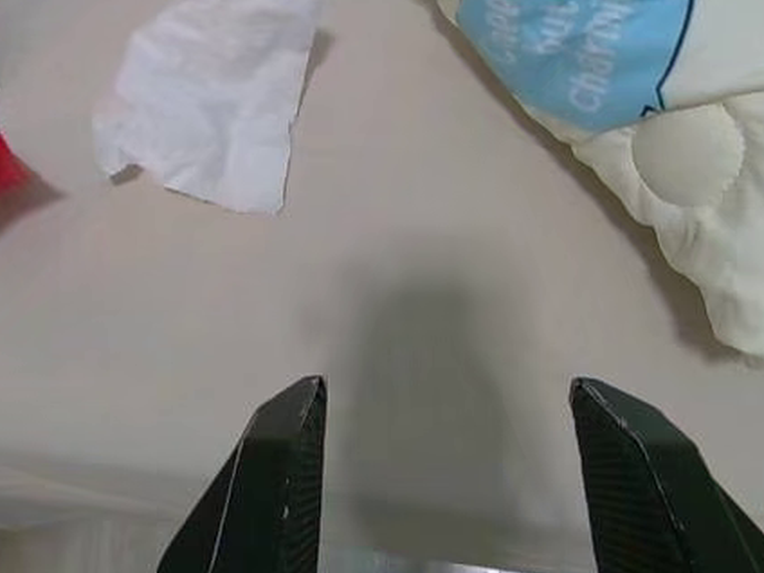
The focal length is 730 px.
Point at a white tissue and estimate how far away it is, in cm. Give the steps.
Location: (200, 107)
Edges: (122, 63), (299, 98)
Span in the image = sqrt((299 - 122)^2 + (98 - 63)^2) = 180 px
Physical span ≈ 7.6 cm
Depth = focal length * physical span / span in the image = 730 * 7.6 / 180 = 30.8 cm
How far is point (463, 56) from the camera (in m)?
0.31
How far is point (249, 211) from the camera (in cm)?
30.0
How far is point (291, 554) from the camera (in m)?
0.08
